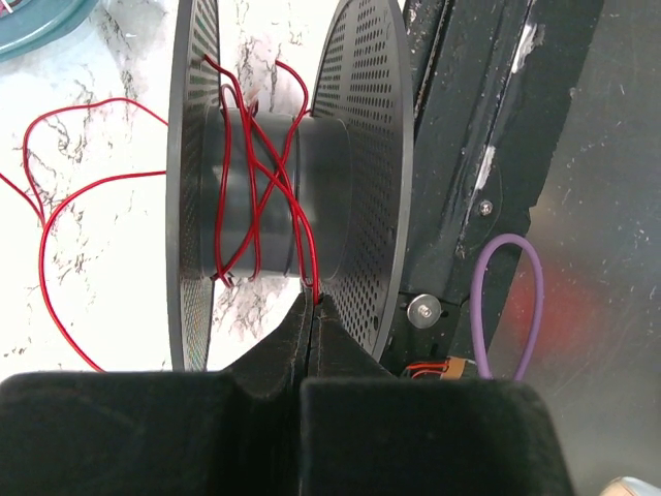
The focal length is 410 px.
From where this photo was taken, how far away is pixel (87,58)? 0.258 metres
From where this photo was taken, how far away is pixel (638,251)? 0.384 metres
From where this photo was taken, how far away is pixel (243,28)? 0.274 metres
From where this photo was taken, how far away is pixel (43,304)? 0.285 metres
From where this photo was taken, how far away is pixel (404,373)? 0.355 metres
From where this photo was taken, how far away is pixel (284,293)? 0.322 metres
